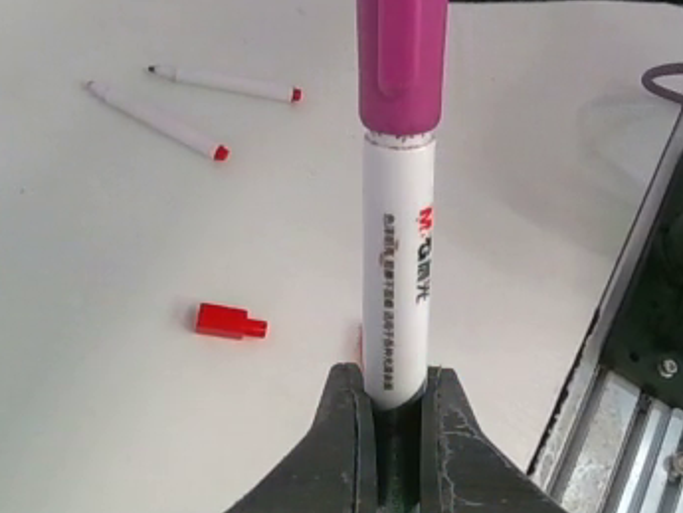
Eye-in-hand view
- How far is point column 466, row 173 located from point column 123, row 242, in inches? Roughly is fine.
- 8 in
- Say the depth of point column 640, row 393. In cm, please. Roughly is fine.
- 42 cm
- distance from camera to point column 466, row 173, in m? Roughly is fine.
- 0.47 m
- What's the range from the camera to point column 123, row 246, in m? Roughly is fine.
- 0.40 m
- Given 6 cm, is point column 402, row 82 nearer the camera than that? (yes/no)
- no
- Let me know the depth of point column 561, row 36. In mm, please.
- 550 mm
